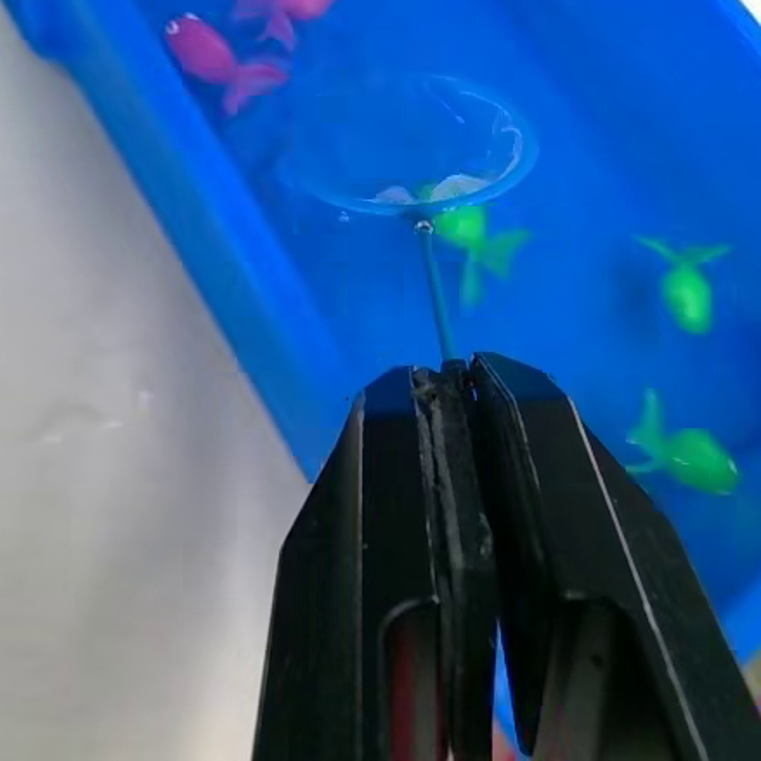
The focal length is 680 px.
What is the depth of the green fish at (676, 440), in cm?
23.1
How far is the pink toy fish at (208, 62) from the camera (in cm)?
21.9
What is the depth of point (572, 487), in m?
0.065
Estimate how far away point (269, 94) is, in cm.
22.3
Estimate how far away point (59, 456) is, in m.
0.189
